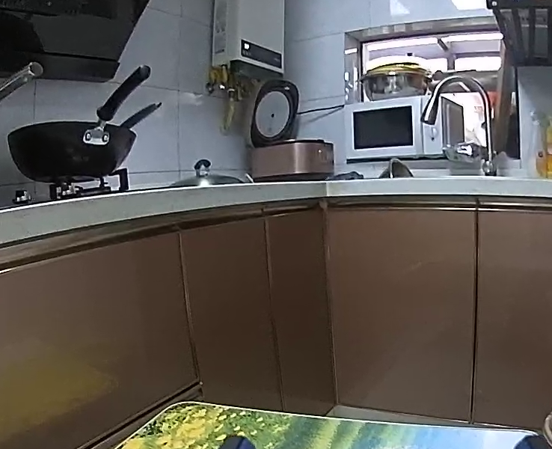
Ranking point (39,232) and point (233,156) by depth, the farther comes out as point (233,156).
In camera coordinates, point (290,227) has a depth of 48 in.
The range from the camera to point (548,251) is 40 in.
The distance of point (548,251) from point (530,193) is about 6 in.
The offset in depth of point (143,39) relative to point (248,211) is 16 in.
Point (530,193) appears at a camera distance of 41 in.
